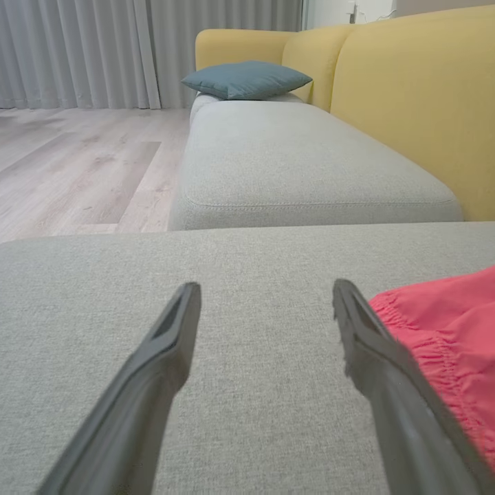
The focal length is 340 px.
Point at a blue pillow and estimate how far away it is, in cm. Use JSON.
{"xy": [254, 80], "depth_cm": 150.6}
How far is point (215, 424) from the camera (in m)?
0.189
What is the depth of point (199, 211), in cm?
57.0
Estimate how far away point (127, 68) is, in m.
3.126
